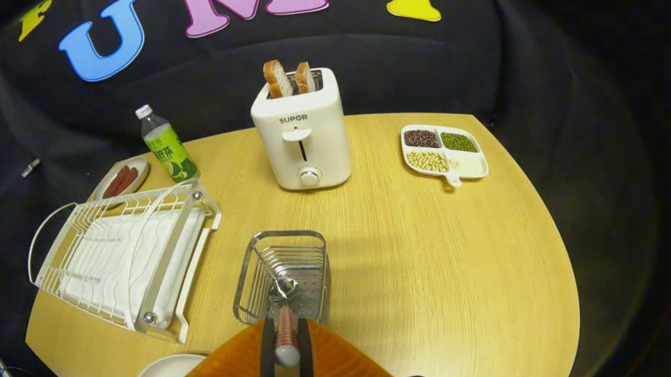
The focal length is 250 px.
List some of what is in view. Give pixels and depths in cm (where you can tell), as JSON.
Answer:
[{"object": "wire basket", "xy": [250, 275]}, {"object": "white toaster", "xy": [303, 138], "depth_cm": 31.6}, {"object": "spoon", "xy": [285, 321]}, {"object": "green bottle", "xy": [168, 146], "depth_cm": 39.0}, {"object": "white dish rack", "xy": [128, 260], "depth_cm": 17.5}, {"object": "wooden table", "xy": [444, 283], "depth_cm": 26.7}]

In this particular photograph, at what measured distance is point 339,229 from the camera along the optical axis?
0.346 m

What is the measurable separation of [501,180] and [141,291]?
2.112ft

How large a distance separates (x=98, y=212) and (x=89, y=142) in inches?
17.24

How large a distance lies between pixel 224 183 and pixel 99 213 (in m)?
0.361

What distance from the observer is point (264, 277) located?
254 millimetres

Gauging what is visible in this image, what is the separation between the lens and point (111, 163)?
0.671m

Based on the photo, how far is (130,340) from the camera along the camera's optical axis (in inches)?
8.19

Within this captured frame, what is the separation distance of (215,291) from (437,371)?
0.301m

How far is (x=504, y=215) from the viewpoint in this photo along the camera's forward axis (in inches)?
13.16

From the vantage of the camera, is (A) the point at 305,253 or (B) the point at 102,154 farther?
(B) the point at 102,154

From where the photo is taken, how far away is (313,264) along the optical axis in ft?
0.906

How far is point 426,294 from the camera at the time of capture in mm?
260

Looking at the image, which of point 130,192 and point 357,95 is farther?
point 357,95

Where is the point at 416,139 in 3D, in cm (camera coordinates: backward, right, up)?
(-47.1, 16.1, 11.3)

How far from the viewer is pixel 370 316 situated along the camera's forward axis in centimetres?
24.5

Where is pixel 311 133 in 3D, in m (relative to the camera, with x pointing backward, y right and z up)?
(-0.329, -0.029, 0.084)

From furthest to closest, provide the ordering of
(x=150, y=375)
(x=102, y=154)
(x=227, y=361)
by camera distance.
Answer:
(x=102, y=154)
(x=150, y=375)
(x=227, y=361)
